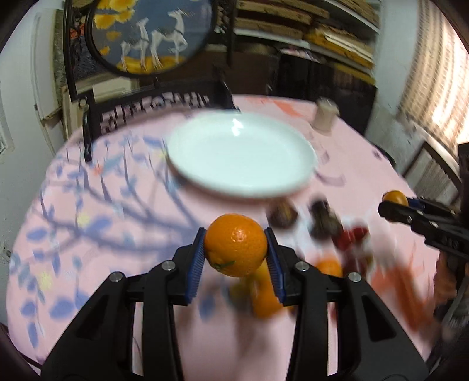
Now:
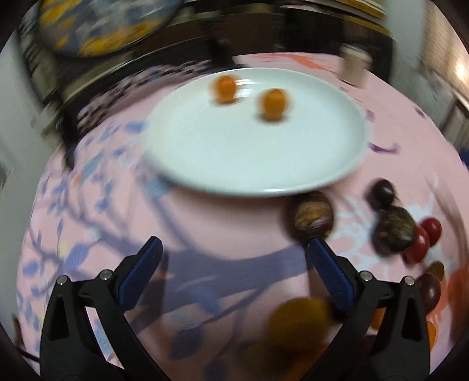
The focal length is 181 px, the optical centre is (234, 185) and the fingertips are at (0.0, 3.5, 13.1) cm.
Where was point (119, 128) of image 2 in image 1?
[137, 138]
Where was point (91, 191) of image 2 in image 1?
[114, 181]
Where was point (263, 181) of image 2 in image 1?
[245, 187]
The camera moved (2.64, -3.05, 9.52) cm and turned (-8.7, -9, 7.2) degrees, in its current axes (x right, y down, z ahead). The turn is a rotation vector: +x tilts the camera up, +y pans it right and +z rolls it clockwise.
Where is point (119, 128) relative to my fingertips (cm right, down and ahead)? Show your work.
In image 1: (137, 138)
Lens distortion: too large to triangulate
Depth ≈ 23.9 cm
Right of the camera ≈ -18.7 cm
Down from the camera ≈ -9.3 cm
Offset = (right, down, depth) − fingertips = (-18.7, -9.3, 23.9) − (0.0, 3.5, 13.1) = (-18.7, -12.8, 10.8) cm
Between the fingers? no
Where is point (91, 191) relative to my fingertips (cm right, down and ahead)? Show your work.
In image 1: (114, 181)
Lens distortion: too large to triangulate
Depth ≈ 17.4 cm
Right of the camera ≈ -18.0 cm
Down from the camera ≈ 0.7 cm
Offset = (right, down, depth) − fingertips = (-18.0, 0.7, 17.4) − (0.0, 3.5, 13.1) = (-18.0, -2.8, 4.3) cm
Between the fingers? no
